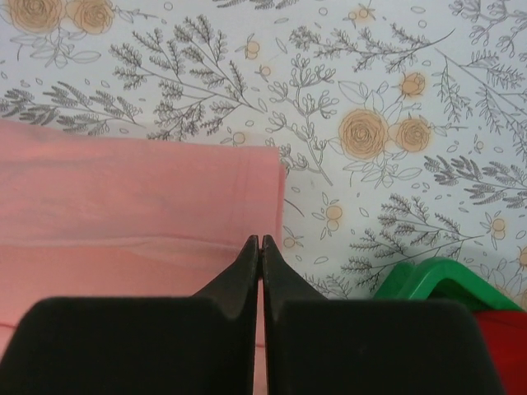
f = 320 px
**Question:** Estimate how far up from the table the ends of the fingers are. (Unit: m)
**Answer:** 0.102 metres

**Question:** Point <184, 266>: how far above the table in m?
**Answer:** 0.019 metres

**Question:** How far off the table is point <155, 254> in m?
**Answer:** 0.019 metres

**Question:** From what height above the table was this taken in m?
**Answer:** 0.250 metres

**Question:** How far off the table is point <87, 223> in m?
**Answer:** 0.019 metres

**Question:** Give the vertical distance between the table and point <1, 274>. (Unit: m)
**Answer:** 0.020 metres

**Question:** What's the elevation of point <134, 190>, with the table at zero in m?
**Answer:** 0.018 metres

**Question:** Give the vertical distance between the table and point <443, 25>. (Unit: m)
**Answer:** 0.000 metres

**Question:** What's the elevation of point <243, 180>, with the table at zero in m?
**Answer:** 0.016 metres

